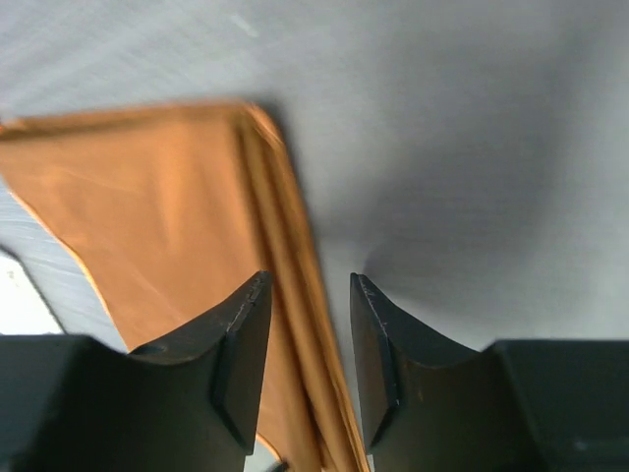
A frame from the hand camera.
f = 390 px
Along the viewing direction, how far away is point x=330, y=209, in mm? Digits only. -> 145
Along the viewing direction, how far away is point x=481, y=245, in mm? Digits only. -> 118
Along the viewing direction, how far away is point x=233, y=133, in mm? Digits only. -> 146
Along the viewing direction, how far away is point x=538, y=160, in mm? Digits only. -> 98
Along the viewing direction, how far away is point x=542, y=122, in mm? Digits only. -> 93
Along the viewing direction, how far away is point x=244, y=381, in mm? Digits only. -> 92
